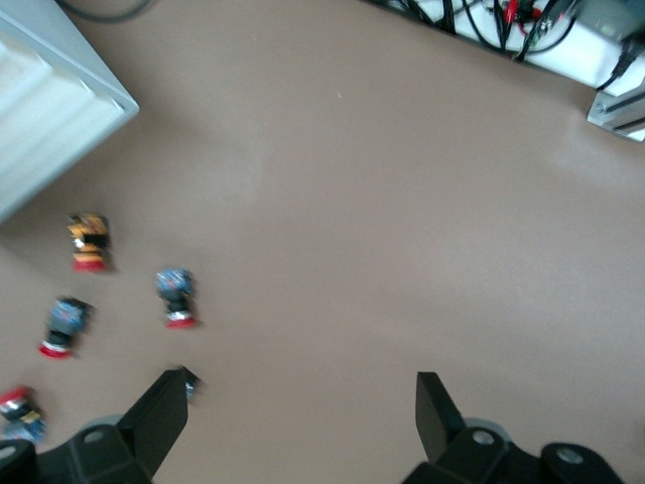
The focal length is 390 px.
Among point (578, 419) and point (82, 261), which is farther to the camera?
point (578, 419)

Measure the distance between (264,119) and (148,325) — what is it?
0.33 metres

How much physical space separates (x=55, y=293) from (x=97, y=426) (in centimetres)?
53.9

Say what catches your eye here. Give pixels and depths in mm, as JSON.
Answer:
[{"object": "red buttons", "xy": [176, 295], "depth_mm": 516}]

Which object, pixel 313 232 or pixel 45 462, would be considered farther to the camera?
pixel 313 232

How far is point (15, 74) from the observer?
0.36m

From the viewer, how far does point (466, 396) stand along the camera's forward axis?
0.54 metres

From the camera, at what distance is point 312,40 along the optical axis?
52.5cm

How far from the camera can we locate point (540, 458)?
9.9 centimetres

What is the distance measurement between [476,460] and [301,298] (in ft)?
1.48

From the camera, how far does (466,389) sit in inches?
21.39

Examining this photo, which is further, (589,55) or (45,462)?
(589,55)

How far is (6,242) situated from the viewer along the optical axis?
543 mm

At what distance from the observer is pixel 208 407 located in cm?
54.8

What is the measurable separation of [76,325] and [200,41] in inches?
16.55

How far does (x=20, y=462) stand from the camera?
0.310 ft

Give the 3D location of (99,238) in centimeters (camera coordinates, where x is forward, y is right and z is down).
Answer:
(52.5, -30.6, -1.1)

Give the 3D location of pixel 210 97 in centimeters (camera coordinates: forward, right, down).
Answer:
(53.0, -15.7, -20.3)
